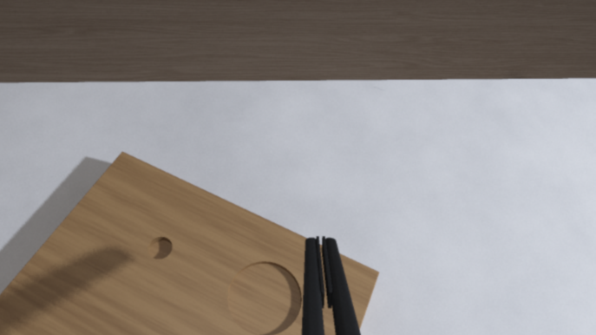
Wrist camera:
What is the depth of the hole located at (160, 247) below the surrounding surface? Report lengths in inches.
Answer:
About 0.2 in
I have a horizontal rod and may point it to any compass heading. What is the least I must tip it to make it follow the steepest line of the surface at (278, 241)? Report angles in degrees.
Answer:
About 0°
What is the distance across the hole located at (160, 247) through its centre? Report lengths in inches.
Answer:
About 0.4 in
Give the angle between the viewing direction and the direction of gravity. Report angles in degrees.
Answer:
About 34°
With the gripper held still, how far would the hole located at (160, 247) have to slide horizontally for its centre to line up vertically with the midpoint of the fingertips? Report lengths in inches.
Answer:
About 2.6 in
